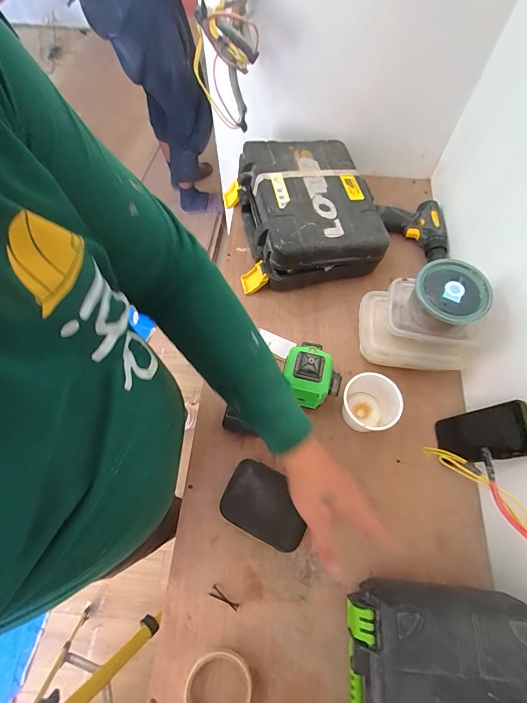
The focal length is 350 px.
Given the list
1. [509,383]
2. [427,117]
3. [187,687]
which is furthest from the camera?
[427,117]

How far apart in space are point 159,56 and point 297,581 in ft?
5.024

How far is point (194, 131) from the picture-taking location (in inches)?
53.27

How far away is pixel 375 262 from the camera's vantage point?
2.351 feet

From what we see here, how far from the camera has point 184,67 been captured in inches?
46.34

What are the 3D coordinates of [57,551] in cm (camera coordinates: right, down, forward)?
(-15.2, 14.8, 26.6)

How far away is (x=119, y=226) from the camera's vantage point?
1.002 ft

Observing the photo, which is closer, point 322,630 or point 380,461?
point 322,630

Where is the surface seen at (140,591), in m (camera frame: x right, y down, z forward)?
(-0.417, 0.814, 1.218)

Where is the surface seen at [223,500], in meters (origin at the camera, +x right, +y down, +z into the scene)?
(-0.061, 0.228, 0.545)

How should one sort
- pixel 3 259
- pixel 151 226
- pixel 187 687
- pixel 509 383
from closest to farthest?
pixel 3 259, pixel 151 226, pixel 187 687, pixel 509 383

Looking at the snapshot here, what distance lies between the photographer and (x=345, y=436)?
2.092 ft

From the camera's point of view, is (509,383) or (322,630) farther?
(509,383)

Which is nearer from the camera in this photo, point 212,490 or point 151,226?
point 151,226

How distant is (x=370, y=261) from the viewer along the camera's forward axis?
704mm

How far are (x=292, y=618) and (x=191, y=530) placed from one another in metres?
0.198

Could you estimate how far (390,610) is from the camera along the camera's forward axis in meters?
0.426

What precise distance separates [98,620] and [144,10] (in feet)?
6.411

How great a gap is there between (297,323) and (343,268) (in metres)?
0.146

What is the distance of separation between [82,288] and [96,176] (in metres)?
0.095

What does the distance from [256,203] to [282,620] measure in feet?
2.482

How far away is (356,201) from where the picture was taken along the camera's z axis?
0.718 metres

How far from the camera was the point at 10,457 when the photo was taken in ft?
0.730
